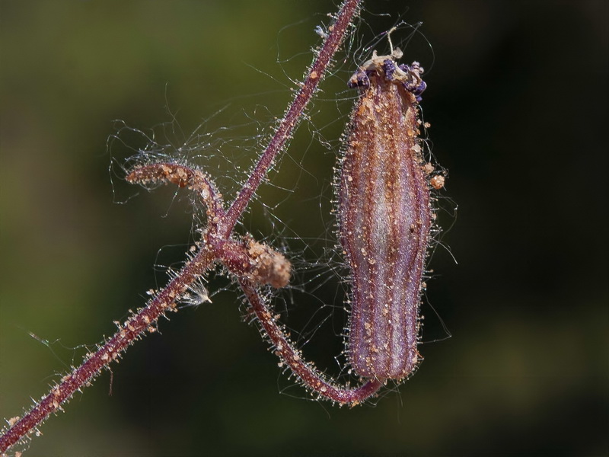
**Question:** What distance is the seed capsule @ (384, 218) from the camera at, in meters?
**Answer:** 0.040 m

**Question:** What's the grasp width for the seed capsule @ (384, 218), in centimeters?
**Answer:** 0.4 cm

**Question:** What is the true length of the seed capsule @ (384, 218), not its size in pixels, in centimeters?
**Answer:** 1.3 cm

